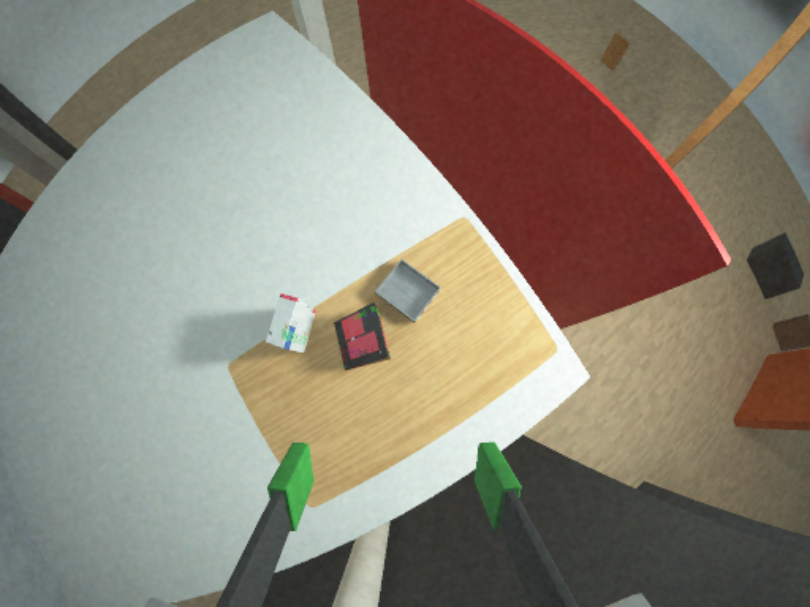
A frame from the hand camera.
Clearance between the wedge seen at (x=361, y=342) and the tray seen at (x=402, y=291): 1.6 centimetres
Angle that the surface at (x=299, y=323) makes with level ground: 90 deg
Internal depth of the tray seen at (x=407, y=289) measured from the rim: 1.3 centimetres
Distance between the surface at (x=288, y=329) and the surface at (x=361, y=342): 9.1 centimetres
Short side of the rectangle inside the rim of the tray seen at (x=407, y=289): 5.3 centimetres
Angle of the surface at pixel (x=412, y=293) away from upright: 90 deg
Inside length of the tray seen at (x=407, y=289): 6.2 centimetres
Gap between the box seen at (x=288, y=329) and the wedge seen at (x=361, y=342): 2.8 centimetres
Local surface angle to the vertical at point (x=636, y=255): 0 deg
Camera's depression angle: 78 deg
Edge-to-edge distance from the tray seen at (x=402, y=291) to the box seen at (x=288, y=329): 8.4 centimetres
